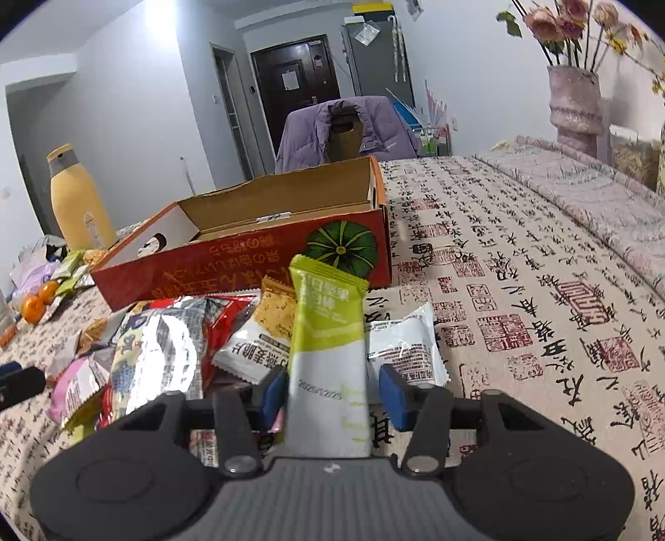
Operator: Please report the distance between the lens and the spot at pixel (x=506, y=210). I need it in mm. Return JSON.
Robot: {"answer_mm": 345}
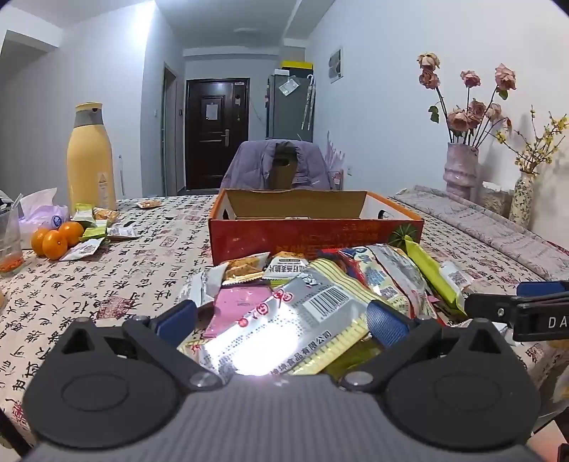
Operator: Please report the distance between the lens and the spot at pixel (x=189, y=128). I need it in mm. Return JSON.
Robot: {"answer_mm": 4361}
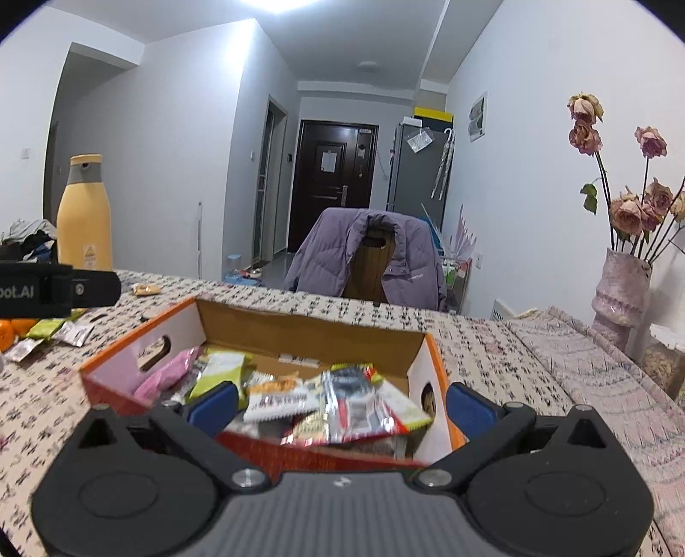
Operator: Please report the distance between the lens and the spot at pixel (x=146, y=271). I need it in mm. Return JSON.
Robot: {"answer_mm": 2764}
